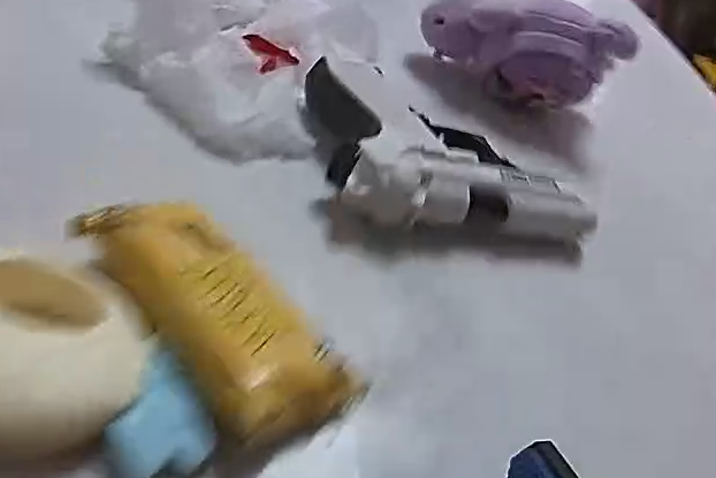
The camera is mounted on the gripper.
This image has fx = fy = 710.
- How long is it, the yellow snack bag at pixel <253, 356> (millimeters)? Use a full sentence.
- Physically, the yellow snack bag at pixel <253, 356> is about 83 mm in length.
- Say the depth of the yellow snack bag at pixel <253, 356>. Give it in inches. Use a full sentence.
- The yellow snack bag at pixel <253, 356> has a depth from the camera of 7.0 in.
